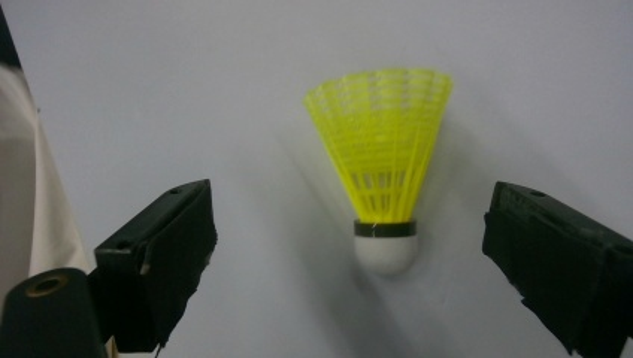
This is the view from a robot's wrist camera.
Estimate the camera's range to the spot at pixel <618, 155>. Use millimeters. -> Approx. 155 millimeters
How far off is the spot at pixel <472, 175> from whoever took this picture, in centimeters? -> Approx. 16.1 centimeters
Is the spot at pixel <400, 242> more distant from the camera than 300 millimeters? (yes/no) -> No
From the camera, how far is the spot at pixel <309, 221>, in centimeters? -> Approx. 16.5 centimeters
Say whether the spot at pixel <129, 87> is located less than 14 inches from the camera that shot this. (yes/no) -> Yes
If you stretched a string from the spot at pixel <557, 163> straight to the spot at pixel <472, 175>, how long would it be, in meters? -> Approx. 0.041 meters
